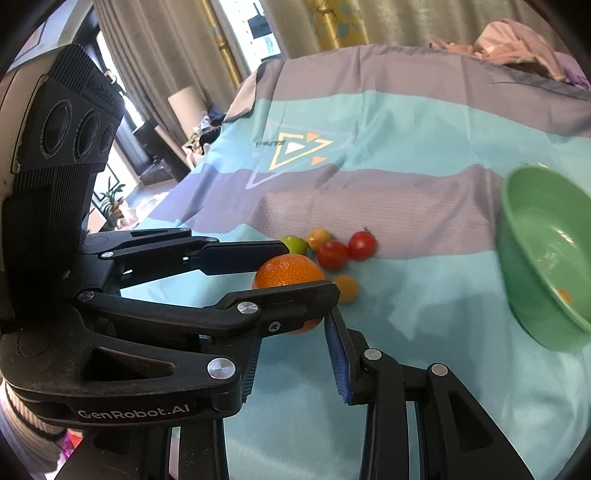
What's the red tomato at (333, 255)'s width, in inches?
I'd estimate 1.2 inches.

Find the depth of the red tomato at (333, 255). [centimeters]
I'd estimate 21.4 centimeters.

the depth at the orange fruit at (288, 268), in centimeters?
11.1 centimeters or so.

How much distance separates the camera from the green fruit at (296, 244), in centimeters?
22.7 centimeters or so.

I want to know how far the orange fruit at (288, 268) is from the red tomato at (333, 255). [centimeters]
Close to 11.0 centimeters.

